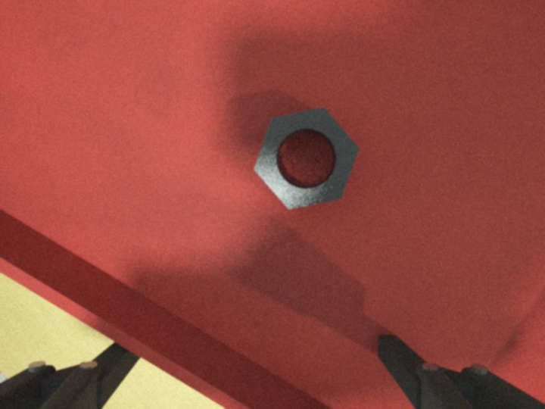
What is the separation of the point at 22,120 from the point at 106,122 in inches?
1.39

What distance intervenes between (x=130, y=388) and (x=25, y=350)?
49 millimetres

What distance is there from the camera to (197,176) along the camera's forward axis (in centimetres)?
16.1

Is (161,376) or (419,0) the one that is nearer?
(419,0)

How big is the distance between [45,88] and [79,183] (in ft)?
0.131

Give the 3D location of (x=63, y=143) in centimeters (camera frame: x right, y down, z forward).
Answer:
(-8.5, -2.5, 16.4)

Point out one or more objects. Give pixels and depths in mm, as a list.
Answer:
- nut [306, 125]: 139 mm
- tray [212, 242]: 163 mm

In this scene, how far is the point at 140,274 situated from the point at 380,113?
0.376 ft

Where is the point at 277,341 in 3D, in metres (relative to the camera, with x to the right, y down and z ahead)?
(0.002, 0.055, 0.165)

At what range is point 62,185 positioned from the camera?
16.6 cm

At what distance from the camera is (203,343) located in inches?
6.25

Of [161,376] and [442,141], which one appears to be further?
[161,376]

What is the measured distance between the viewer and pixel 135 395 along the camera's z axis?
0.175m

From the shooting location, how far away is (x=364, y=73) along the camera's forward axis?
15.3 centimetres

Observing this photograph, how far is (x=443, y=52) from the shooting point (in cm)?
15.0

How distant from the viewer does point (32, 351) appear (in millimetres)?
177

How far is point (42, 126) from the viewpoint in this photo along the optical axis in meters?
0.164

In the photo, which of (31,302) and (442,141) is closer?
(442,141)
